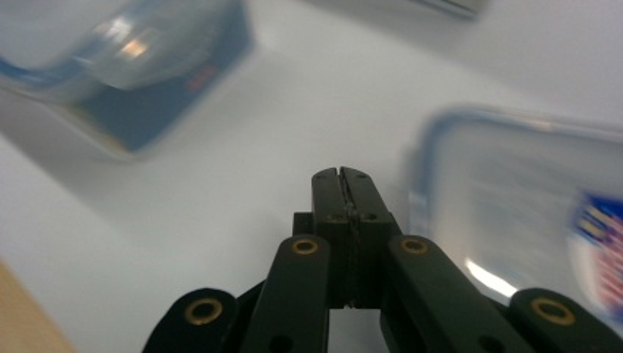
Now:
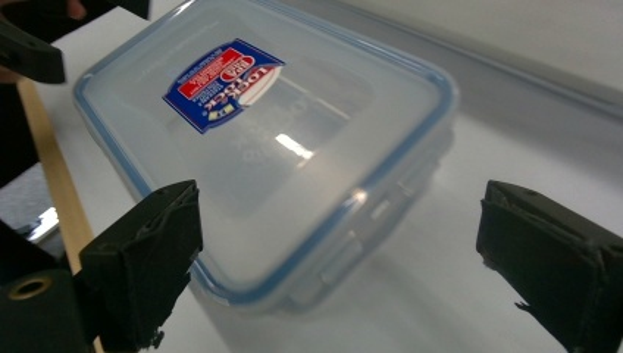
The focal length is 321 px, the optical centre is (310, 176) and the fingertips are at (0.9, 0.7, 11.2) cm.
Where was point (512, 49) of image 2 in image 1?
out of view
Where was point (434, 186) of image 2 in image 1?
[261, 47]
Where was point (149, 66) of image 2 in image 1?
out of view
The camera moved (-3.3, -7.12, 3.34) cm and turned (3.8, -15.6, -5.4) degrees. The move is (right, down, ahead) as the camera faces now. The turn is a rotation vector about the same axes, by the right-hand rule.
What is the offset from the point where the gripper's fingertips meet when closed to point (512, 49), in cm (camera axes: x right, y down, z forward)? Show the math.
Same point in image 1: out of view, so can't triangulate
Estimated depth ≈ 19.1 cm
Right of the camera = (x - centre x) × depth / focal length = (512 - 310) × 19.1 / 321 = 12.0 cm
Down from the camera = (y - centre y) × depth / focal length = (49 - 176) × 19.1 / 321 = -7.6 cm
Offset = (right, down, depth) - fingertips = (12.0, -7.6, 19.1) - (0.9, 0.7, 11.2) = (11.1, -8.3, 7.9) cm
Would the fingertips close on that exact spot? no
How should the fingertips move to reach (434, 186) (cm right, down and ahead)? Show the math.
Same point in image 1: (261, 47)
Lens distortion: small
Without the rotation = (261, 47) rotated by (-3.8, 15.6, 5.4) degrees = (360, 71)
Parallax in y = 71 - 186 = -115 px
Pixels from centre = 71 - 176 = -105 px
Depth = (focal length × move down - pixels from centre × move ahead) / parallax = (321 × (-7.12) - (-105) × 3.34) / (-115) = (-2285.52 - (-350.7)) / (-115) = -1934.82 / (-115) = 16.8 cm
Right of the camera = (x - centre x) × depth / focal length = (434 - 310) × 16.8 / 321 = 6.5 cm
Down from the camera = (y - centre y) × depth / focal length = (186 - 176) × 16.8 / 321 = 0.5 cm
Offset = (right, down, depth) - fingertips = (6.5, 0.5, 16.8) - (0.9, 0.7, 11.2) = (5.6, -0.2, 5.6) cm
Would the fingertips close on that exact spot? no
